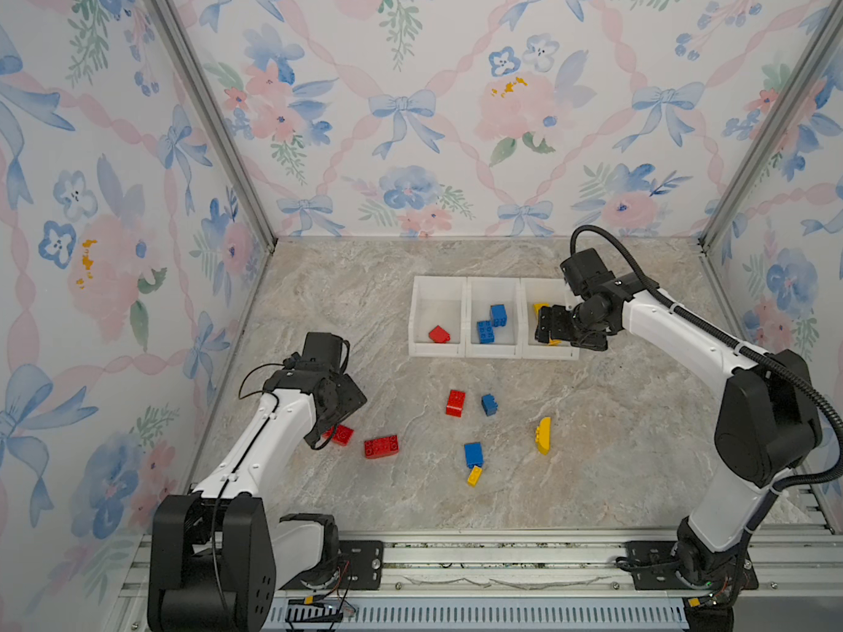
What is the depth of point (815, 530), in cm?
82.2
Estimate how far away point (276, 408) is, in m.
0.56
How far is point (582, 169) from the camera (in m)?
1.10
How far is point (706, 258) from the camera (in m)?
1.24
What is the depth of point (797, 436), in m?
0.50
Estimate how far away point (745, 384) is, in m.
0.48
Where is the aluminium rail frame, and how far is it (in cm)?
(429, 585), 74.1 cm
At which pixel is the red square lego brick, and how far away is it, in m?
(456, 398), 0.931 m
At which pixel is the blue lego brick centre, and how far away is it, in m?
(475, 453), 0.873 m
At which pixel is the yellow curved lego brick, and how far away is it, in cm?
(544, 430), 87.6 cm
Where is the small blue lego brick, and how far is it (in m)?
(489, 403), 0.928 m
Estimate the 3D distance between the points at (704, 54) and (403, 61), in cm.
59.0
